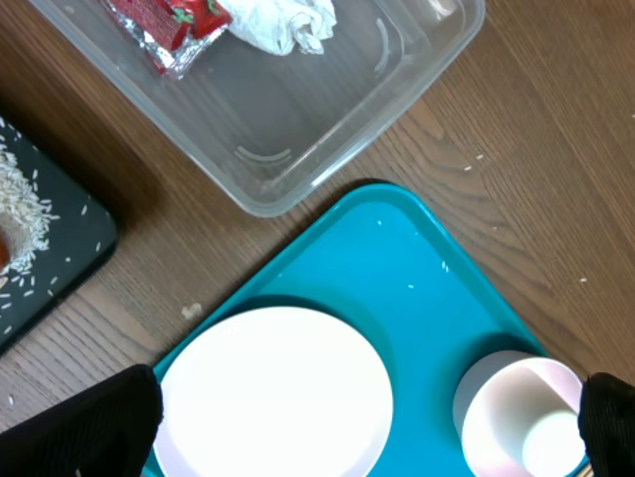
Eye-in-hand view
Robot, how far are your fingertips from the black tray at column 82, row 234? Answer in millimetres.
About 298 millimetres
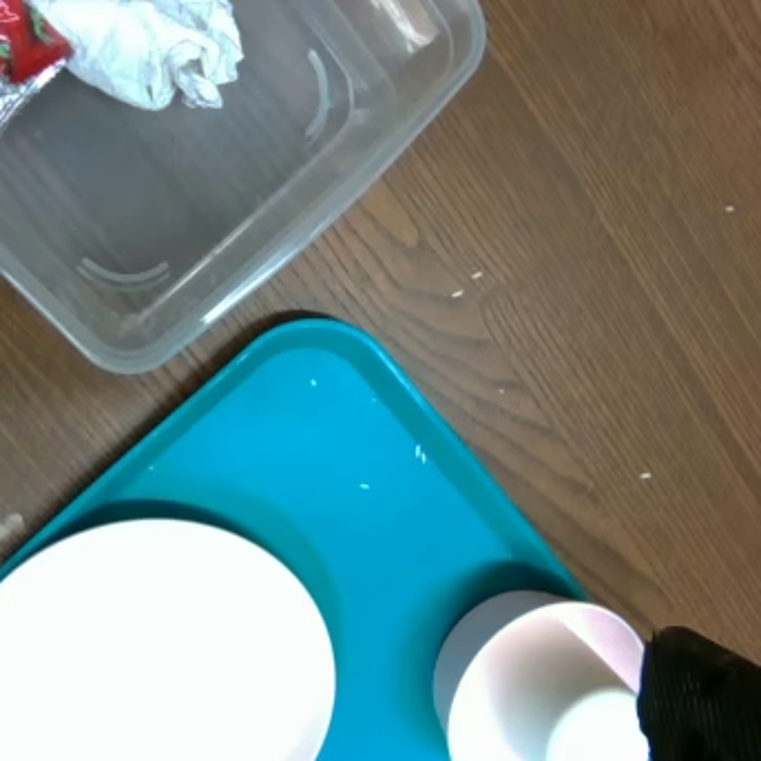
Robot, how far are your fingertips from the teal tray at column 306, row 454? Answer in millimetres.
About 273 millimetres
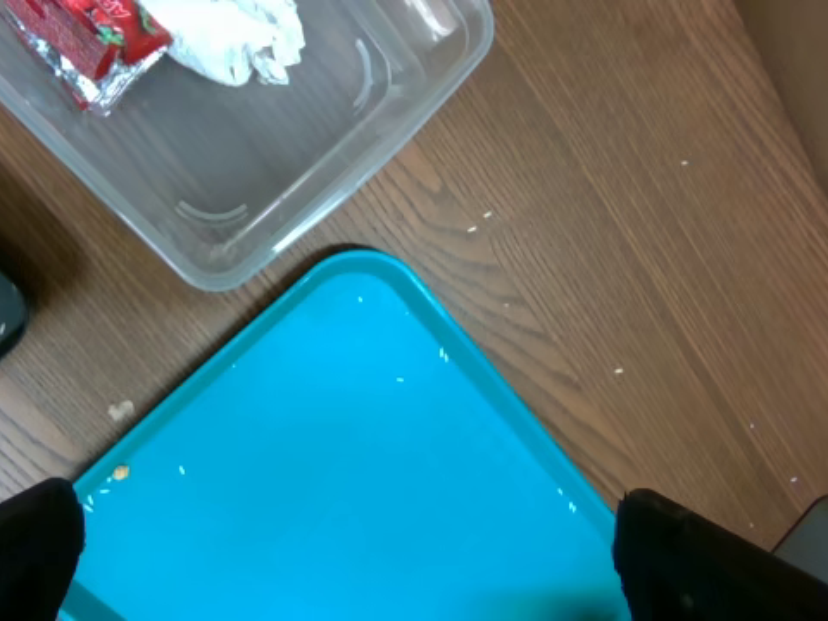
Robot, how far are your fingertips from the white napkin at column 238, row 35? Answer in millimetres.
About 257 millimetres
